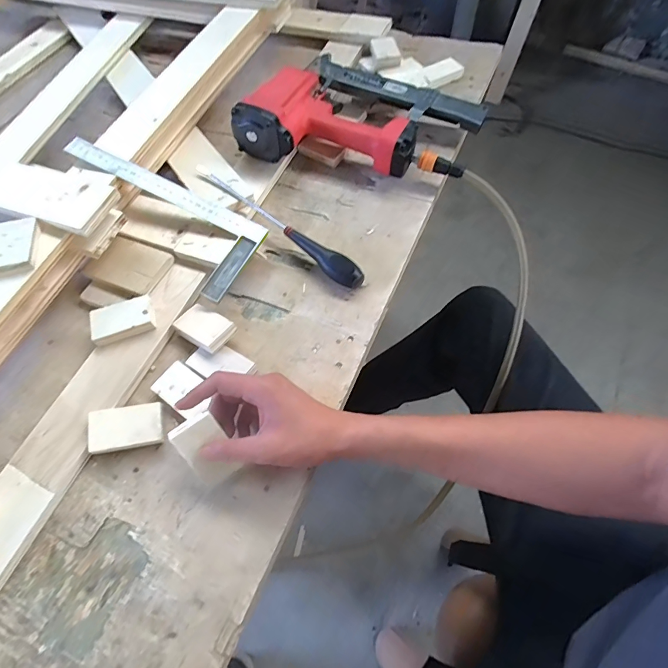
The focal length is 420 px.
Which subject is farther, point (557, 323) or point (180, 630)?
point (557, 323)

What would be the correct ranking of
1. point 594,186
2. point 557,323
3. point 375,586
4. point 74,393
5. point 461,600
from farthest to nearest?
point 594,186 → point 557,323 → point 375,586 → point 461,600 → point 74,393

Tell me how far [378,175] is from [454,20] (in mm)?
1688

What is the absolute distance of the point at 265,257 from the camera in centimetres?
57.2

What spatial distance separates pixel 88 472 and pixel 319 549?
686 mm

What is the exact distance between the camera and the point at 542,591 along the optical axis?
1.364ft

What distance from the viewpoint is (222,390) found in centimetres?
40.0

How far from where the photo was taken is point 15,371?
20.03 inches

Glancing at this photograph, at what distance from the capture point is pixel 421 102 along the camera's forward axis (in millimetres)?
641

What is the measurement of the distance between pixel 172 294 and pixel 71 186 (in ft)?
0.606

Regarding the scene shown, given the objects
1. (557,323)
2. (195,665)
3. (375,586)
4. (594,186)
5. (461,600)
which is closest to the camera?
(195,665)

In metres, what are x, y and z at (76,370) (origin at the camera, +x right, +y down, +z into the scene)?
(-0.310, 0.044, 0.501)

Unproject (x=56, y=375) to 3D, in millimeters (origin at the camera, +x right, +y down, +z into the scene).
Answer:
(-338, 50, 505)

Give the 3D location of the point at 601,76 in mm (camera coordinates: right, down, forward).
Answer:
(1067, -1027, 1655)

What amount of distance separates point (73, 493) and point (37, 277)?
0.822 feet

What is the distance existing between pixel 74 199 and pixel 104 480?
33.9cm

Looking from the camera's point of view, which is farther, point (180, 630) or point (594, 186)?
point (594, 186)

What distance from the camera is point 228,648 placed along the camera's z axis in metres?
0.367

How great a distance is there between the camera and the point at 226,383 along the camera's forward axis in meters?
0.399

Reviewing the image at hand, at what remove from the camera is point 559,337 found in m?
1.348

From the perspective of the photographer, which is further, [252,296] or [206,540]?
[252,296]

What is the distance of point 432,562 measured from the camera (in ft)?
3.055

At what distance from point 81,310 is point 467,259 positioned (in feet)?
3.775
